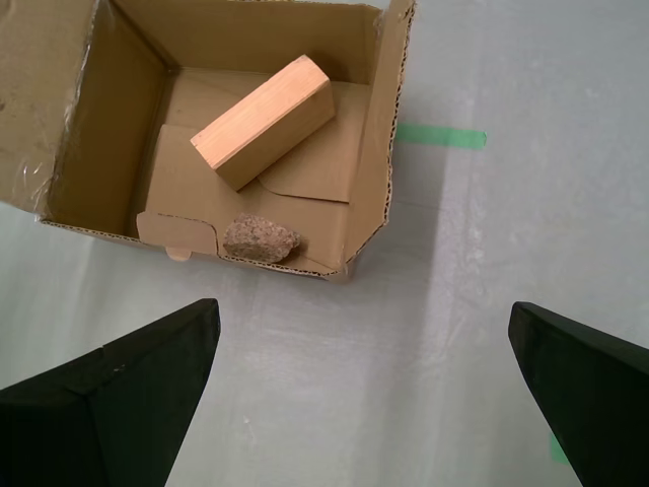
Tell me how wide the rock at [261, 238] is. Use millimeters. 40
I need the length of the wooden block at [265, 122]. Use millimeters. 126
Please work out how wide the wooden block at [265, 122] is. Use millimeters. 63
